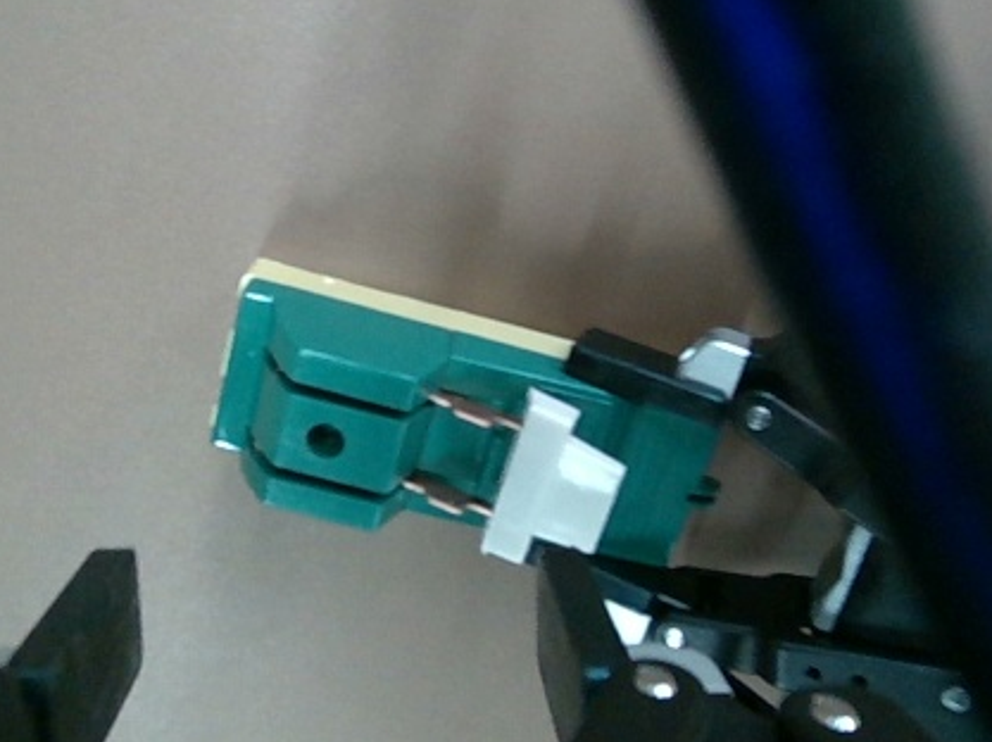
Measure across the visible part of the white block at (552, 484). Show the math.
Physical size ≈ 2.5 cm
Edges: (506, 470), (612, 504)
Size in pixels = √((612 - 506)² + (504 - 470)²) = 111 px
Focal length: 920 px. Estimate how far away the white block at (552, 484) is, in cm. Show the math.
Depth = focal length · physical size / size in pixels = 920 · 2.5 / 111 = 20.7 cm
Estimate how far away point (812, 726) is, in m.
0.100
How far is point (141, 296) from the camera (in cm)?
24.6
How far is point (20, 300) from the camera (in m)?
0.249
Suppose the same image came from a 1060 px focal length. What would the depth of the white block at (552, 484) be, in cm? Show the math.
Depth = focal length · physical size / size in pixels = 1060 · 2.5 / 111 = 23.9 cm
